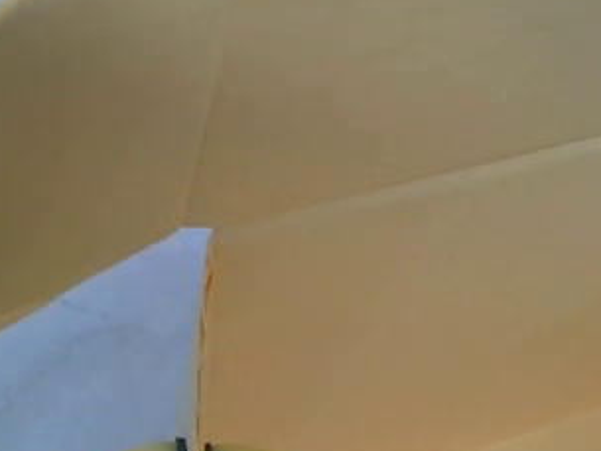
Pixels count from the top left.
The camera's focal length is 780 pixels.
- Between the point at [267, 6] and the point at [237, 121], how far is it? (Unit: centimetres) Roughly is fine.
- 1 centimetre
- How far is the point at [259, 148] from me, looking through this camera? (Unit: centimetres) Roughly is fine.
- 8 centimetres
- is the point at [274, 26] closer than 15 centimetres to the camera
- Yes
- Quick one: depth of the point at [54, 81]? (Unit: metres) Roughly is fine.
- 0.06 metres
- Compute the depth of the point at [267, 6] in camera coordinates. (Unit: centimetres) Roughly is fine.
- 6 centimetres
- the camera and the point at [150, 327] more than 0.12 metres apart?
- Yes
